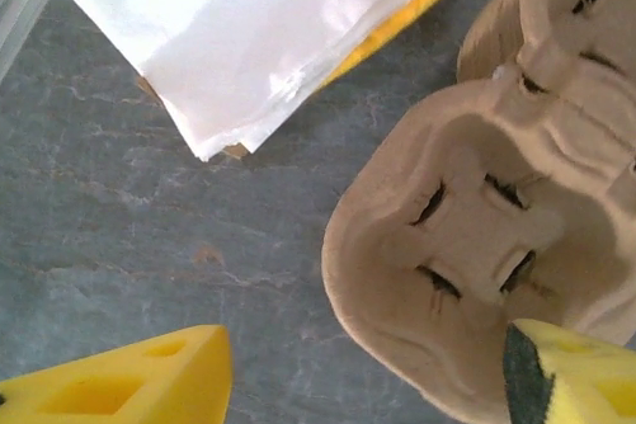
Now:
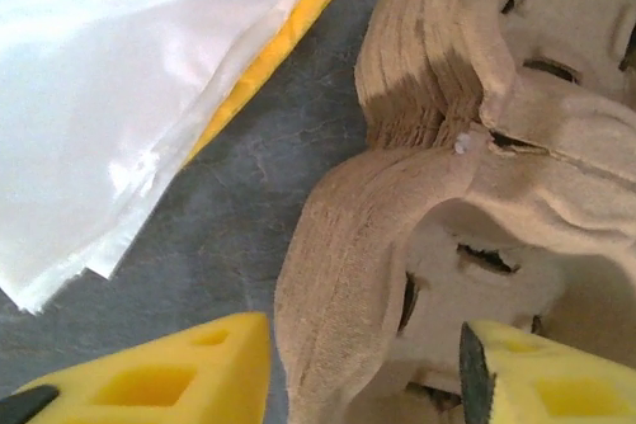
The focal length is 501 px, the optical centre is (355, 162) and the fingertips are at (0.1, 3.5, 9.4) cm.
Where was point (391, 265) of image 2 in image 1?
[426, 140]
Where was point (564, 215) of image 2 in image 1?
[560, 145]
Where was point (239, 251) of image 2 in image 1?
[341, 177]
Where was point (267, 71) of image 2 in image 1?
[392, 32]
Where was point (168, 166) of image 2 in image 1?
[308, 85]
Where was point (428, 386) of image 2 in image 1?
[432, 270]
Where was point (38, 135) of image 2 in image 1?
[228, 49]
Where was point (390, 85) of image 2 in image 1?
[476, 51]
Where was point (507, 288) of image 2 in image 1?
[515, 219]
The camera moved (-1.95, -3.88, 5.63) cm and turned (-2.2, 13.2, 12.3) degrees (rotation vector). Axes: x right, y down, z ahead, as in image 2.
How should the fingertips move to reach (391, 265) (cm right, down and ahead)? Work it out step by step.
Match in image 1: (426, 140)
Lens distortion: small
With the camera's turn undone = (426, 140) rotated by (2.2, -13.2, -12.3) degrees = (303, 119)
Shift in y = 119 - 265 = -146 px
Pixels from centre = 119 - 162 = -43 px
Depth = (focal length * move down - pixels from centre * move ahead) / shift = (501 * (-3.88) - (-43) * 5.63) / (-146) = (-1943.88 - (-242.09)) / (-146) = -1701.79 / (-146) = 11.7 cm
Right of the camera = (x - centre x) * depth / focal length = (391 - 355) * 11.7 / 501 = 0.8 cm
Down from the camera = (y - centre y) * depth / focal length = (265 - 162) * 11.7 / 501 = 2.4 cm
Offset = (right, down, depth) - fingertips = (0.8, 2.4, 11.7) - (0.1, 3.5, 9.4) = (0.7, -1.1, 2.3) cm
Would the fingertips close on that exact spot? no
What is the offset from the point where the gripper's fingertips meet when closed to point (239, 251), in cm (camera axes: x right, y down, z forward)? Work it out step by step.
Match in image 1: (341, 177)
Lens distortion: small
With the camera's turn undone = (341, 177) rotated by (2.2, -13.2, -12.3) degrees = (225, 173)
Shift in y = 173 - 251 = -78 px
Pixels from centre = 173 - 162 = 11 px
Depth = (focal length * move down - pixels from centre * move ahead) / shift = (501 * (-3.88) - 11 * 5.63) / (-78) = (-1943.88 - 61.93) / (-78) = -2005.81 / (-78) = 25.7 cm
Right of the camera = (x - centre x) * depth / focal length = (239 - 355) * 25.7 / 501 = -6.0 cm
Down from the camera = (y - centre y) * depth / focal length = (251 - 162) * 25.7 / 501 = 4.6 cm
Offset = (right, down, depth) - fingertips = (-6.0, 4.6, 25.7) - (0.1, 3.5, 9.4) = (-6.1, 1.1, 16.3) cm
Would the fingertips close on that exact spot? no
